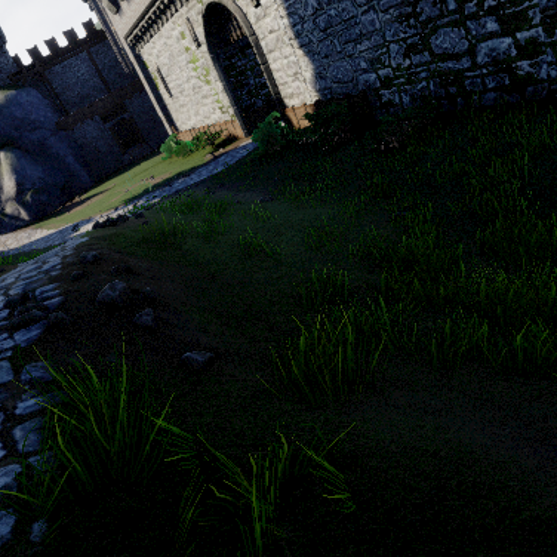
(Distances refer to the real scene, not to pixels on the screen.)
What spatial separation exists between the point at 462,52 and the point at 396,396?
12727mm

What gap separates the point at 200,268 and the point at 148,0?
26.7 meters

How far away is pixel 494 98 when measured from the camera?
528 inches

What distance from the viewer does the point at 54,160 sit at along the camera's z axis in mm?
39317

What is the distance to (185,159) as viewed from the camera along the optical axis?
30459mm

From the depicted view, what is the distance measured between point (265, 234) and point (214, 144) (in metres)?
21.0

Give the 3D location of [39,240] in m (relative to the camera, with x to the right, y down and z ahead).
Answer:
(-14.79, -2.31, 28.02)

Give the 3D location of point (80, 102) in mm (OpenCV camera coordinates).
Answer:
(-20050, -17569, 46864)

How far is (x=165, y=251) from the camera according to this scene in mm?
6652

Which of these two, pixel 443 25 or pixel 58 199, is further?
pixel 58 199

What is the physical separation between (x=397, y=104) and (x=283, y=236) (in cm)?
962

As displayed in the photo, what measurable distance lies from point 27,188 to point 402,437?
4134 cm

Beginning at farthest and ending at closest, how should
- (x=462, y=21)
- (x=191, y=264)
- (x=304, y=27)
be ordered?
(x=304, y=27) → (x=462, y=21) → (x=191, y=264)

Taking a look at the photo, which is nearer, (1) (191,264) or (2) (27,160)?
(1) (191,264)

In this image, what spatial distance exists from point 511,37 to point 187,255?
10.2 meters

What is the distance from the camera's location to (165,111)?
36618 millimetres

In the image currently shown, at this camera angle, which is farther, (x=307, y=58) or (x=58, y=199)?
(x=58, y=199)

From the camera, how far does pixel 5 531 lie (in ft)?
6.26

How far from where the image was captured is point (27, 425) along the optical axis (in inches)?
105

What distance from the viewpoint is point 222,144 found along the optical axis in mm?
28701

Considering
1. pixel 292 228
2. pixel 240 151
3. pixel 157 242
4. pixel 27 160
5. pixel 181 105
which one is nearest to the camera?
pixel 157 242

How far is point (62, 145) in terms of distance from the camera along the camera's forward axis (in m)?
40.0

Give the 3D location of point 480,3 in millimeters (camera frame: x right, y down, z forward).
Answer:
(4786, -6594, 12312)
